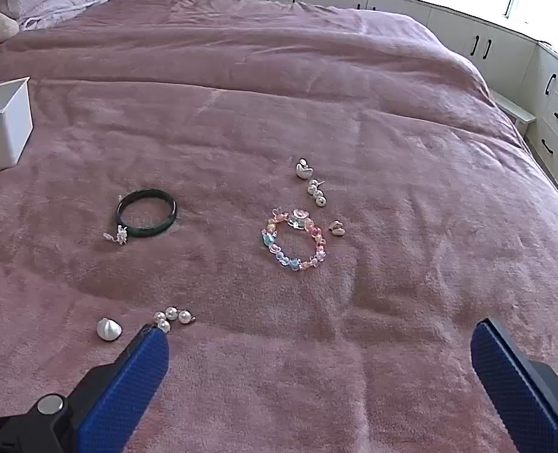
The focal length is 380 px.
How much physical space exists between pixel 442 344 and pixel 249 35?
31.64 inches

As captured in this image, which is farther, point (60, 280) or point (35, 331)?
point (60, 280)

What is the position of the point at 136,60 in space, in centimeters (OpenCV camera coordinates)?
(-33.0, -36.7, 74.1)

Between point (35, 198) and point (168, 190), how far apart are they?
0.189 metres

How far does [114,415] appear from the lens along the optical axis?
78 mm

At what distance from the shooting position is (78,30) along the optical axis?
88.3cm

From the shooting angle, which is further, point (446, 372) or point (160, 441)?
point (446, 372)

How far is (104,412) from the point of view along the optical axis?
0.074 m

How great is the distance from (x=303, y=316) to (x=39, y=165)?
447 millimetres

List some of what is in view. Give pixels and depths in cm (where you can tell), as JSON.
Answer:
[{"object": "dark green bangle", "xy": [146, 210]}, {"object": "white shell earring", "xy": [109, 329], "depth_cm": 30.0}, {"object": "pastel bead bracelet", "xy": [295, 239]}]

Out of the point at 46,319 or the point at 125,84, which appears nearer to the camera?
the point at 46,319

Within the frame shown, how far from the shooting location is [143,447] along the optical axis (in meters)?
0.225

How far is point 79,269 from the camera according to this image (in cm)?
35.2

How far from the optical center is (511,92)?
187.2 centimetres

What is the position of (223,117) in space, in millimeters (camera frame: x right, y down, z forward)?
(-93, -177, 591)

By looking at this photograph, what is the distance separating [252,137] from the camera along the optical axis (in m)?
0.553

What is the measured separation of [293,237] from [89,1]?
155.1cm

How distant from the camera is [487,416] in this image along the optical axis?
0.251 meters
